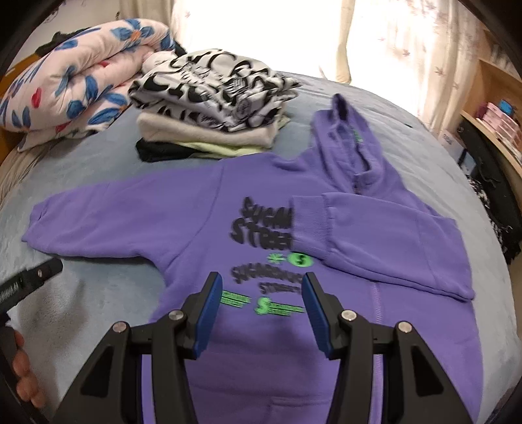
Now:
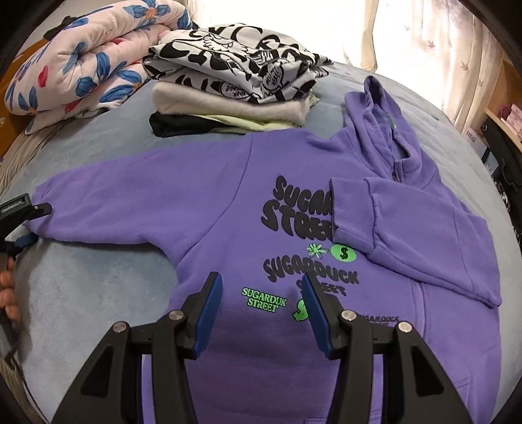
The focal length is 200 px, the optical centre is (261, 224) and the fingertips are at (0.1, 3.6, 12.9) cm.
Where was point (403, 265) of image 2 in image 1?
[357, 267]
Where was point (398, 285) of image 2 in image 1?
[353, 285]
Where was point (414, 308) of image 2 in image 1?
[370, 304]
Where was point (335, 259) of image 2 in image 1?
[293, 265]
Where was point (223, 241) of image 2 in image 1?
[200, 253]
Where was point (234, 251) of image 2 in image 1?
[208, 260]
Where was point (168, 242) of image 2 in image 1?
[156, 255]
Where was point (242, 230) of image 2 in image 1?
[214, 244]
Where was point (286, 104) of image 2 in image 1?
[253, 131]
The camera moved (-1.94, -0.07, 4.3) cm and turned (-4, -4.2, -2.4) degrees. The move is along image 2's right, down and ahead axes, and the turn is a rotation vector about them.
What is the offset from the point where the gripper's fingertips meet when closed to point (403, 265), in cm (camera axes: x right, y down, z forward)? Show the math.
Match in image 1: (357, 267)
Lens distortion: too large to triangulate
Depth ≈ 17.1 cm
Right of the camera ≈ 15.2 cm
Down from the camera ≈ 4.3 cm
From the fingertips = (right, down, depth) − fingertips = (15.2, 4.3, 17.1) − (0.1, 3.6, 12.9) = (15.1, 0.7, 4.2) cm
Between the fingers? no
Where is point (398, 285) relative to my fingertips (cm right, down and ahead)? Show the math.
Match in image 1: (353, 285)
Lens distortion: too large to triangulate
Depth ≈ 16.3 cm
Right of the camera ≈ 14.1 cm
Down from the camera ≈ 6.2 cm
From the fingertips = (right, down, depth) − fingertips = (14.1, 6.2, 16.3) − (0.1, 3.6, 12.9) = (14.0, 2.6, 3.4) cm
Between the fingers? no
